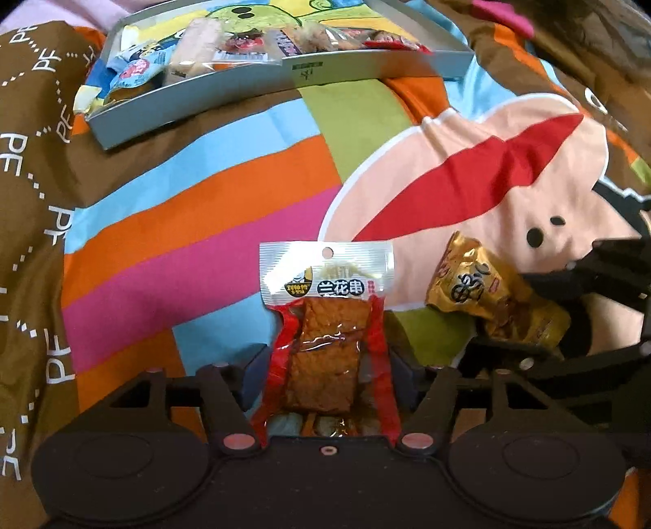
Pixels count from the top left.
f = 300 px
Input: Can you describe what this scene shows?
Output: A black gripper reaches in over a colourful fabric with stripes and a cartoon character printed on it. Packaged snacks lie on the fabric near the gripper. Further back is a shallow container holding more small packets.
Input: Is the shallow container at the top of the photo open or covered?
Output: Open
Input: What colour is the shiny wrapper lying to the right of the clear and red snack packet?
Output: Gold
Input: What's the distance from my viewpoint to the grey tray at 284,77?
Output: About 18.9 centimeters
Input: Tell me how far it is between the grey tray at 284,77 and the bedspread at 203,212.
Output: About 12.0 centimeters
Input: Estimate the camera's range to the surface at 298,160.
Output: About 18.8 centimeters
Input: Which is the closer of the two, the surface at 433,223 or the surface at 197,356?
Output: The surface at 197,356
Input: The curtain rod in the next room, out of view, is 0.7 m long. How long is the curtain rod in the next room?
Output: The curtain rod is 0.7 m long.
